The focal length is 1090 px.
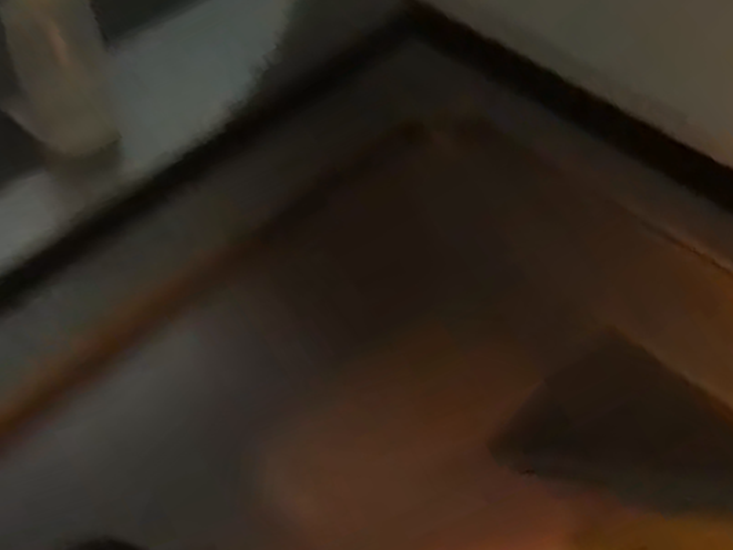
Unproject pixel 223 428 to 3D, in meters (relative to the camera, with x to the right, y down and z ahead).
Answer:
(-0.111, 0.118, 0.847)

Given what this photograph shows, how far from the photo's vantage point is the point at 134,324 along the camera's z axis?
846 mm

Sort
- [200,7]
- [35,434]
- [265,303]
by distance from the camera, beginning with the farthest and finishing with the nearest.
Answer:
[200,7]
[265,303]
[35,434]

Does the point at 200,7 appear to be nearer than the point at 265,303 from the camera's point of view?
No

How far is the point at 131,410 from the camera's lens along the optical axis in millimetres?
820

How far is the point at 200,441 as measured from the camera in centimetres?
83.7

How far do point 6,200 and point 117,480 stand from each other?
0.838 feet

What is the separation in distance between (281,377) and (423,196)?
20.1 centimetres

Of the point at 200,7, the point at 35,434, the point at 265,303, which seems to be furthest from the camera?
the point at 200,7

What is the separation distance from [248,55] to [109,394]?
39.4 cm

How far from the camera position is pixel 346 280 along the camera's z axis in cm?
91.9

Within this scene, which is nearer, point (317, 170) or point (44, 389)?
point (44, 389)

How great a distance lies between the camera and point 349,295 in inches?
35.99

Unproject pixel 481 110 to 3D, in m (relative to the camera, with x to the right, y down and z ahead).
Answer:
(0.104, -0.148, 0.973)

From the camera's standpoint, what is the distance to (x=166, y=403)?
2.746 ft

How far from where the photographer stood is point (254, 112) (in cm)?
97.3

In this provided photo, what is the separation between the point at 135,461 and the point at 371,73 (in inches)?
15.65

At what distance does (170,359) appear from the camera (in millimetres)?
854

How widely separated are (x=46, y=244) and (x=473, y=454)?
0.369 metres

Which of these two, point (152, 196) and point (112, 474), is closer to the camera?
point (112, 474)

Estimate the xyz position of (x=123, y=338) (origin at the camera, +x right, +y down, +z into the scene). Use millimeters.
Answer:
(-188, 49, 840)

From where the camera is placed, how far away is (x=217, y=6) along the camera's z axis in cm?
99.7

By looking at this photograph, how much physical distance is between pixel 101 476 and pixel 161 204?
0.233 meters
